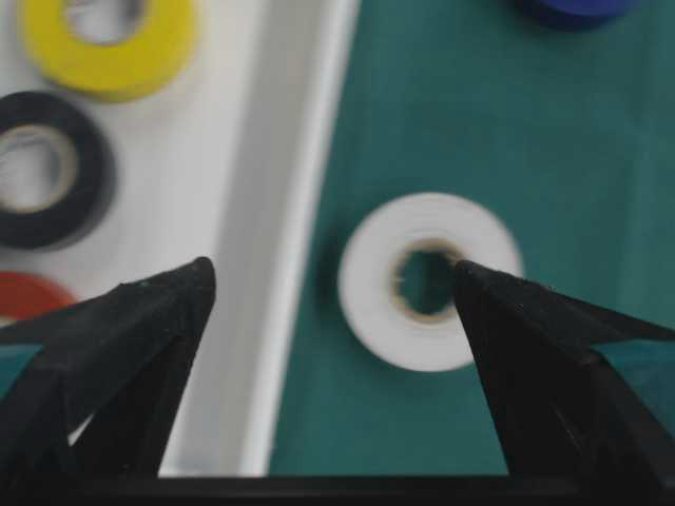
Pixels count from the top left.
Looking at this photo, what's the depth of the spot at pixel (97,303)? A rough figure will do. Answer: Approximately 0.12m.
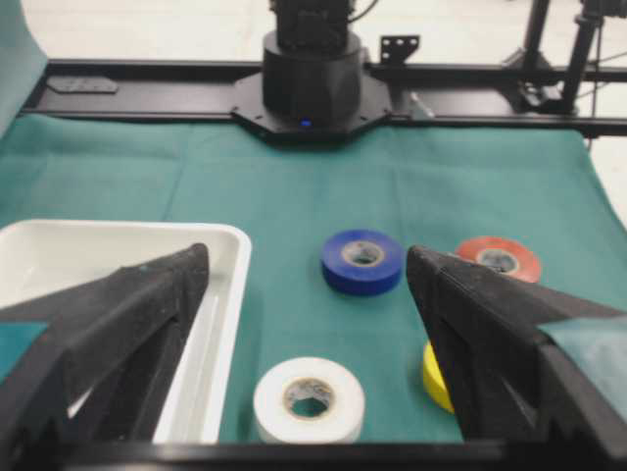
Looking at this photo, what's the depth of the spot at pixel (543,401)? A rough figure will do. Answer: Approximately 0.10m.
